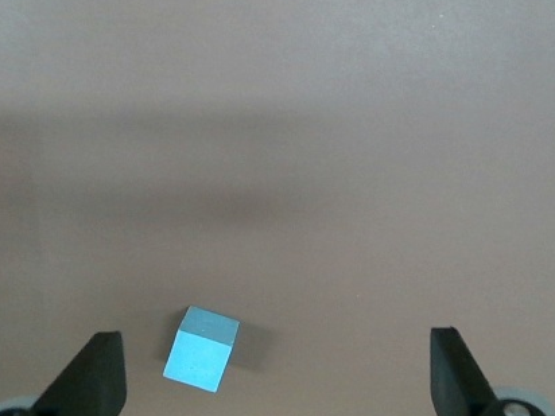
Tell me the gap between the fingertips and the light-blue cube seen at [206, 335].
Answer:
Around 0.440 m to the light-blue cube seen at [206, 335].
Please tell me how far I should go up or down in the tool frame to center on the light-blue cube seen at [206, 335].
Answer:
The TCP, moving up or down in the gripper's own frame to center on the light-blue cube seen at [206, 335], needs to go 0.192 m down.
